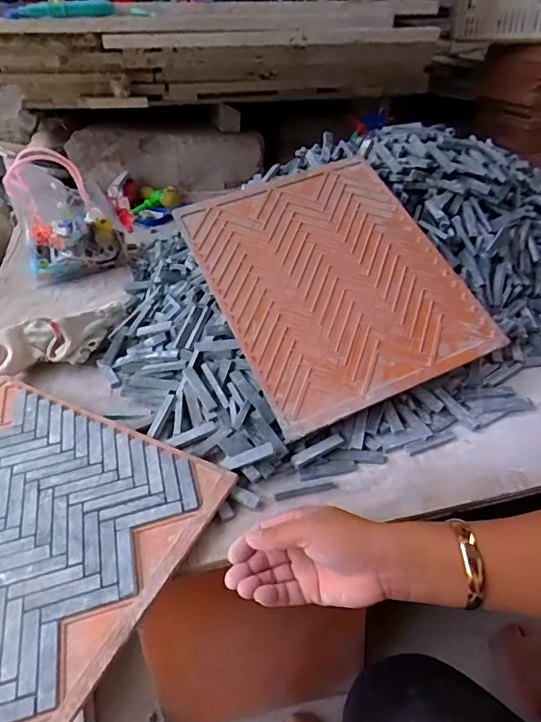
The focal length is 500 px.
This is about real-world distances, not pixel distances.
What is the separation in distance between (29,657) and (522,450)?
52.0cm

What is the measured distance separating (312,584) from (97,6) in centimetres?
98.5

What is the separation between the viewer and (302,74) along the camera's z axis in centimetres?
121.8

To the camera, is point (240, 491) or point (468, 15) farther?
point (468, 15)

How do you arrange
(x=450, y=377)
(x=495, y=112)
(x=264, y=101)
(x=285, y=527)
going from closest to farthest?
(x=285, y=527) → (x=450, y=377) → (x=495, y=112) → (x=264, y=101)

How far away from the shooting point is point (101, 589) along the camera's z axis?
43.5 cm

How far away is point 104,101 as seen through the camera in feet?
3.574

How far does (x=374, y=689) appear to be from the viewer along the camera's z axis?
0.419 metres

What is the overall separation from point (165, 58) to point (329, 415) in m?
0.875

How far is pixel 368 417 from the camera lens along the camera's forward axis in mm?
583

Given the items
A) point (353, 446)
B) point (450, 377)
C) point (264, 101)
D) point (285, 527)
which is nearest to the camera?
point (285, 527)

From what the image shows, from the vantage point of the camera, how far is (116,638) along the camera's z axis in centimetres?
40.9

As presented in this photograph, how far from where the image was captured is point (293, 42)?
104.1 centimetres

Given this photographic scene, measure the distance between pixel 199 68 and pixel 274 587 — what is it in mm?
1129

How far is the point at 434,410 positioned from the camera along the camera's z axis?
0.600 m

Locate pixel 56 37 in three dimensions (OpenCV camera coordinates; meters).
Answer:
(-0.380, -0.575, 0.894)

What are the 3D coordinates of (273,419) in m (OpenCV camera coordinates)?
(0.003, 0.066, 0.560)

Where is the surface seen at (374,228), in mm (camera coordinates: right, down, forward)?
(145, -184, 699)

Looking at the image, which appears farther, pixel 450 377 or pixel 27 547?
pixel 450 377

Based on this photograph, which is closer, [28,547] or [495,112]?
[28,547]

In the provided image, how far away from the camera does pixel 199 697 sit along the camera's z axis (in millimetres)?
728

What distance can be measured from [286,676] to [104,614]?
43.7cm

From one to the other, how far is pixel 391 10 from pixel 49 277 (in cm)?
76.1
